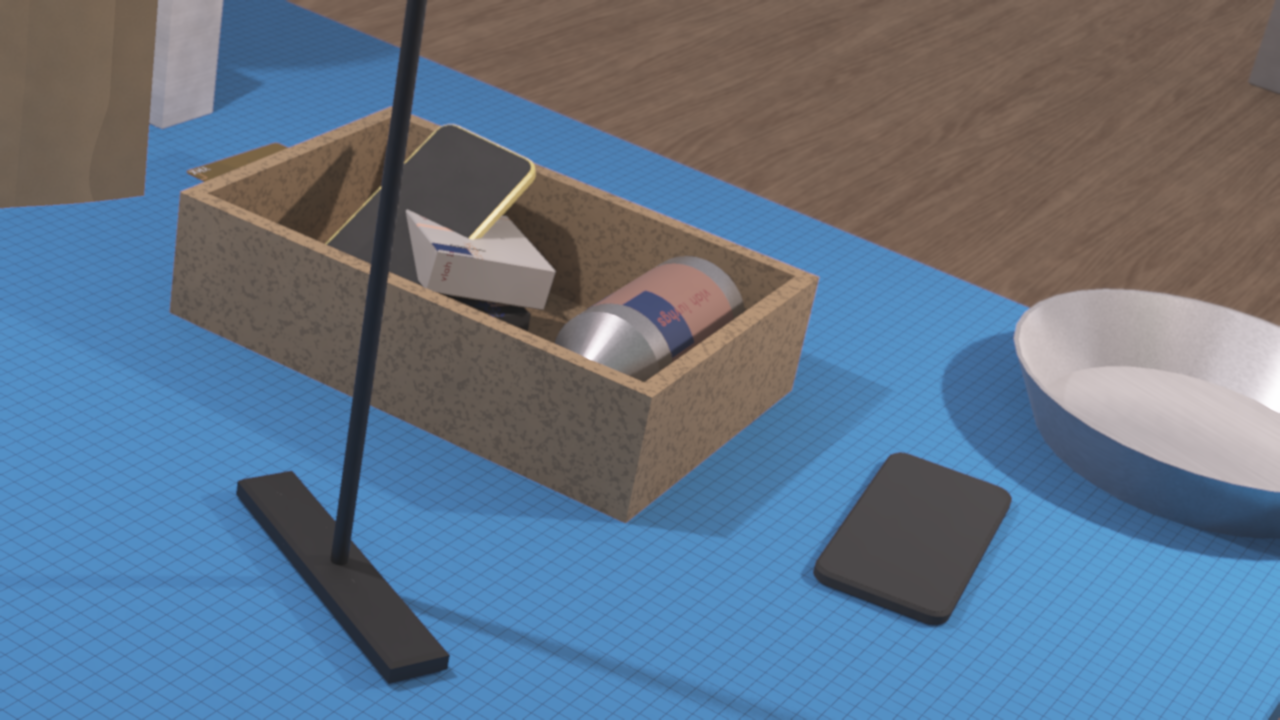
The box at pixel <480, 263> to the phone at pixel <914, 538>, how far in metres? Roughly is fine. 0.3
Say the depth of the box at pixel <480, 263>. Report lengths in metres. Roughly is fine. 1.2
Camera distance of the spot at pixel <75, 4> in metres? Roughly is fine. 0.8
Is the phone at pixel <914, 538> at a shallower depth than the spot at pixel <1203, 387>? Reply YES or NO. YES
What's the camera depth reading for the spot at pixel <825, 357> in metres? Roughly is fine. 1.3
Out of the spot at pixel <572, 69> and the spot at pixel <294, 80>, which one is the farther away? spot at pixel <572, 69>
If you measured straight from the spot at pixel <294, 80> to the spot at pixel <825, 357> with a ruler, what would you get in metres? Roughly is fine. 0.5
